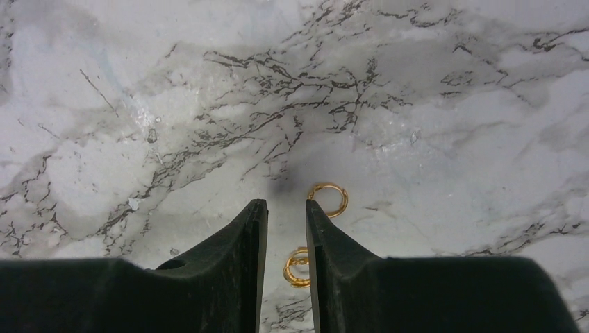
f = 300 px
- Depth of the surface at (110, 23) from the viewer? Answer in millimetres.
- 136mm
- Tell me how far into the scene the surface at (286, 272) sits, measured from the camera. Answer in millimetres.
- 183mm
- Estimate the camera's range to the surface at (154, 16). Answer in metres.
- 0.134m
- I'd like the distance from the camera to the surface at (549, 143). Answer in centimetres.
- 14.6cm
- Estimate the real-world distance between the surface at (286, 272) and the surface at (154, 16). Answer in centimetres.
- 15.2cm
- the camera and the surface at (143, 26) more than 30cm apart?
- no
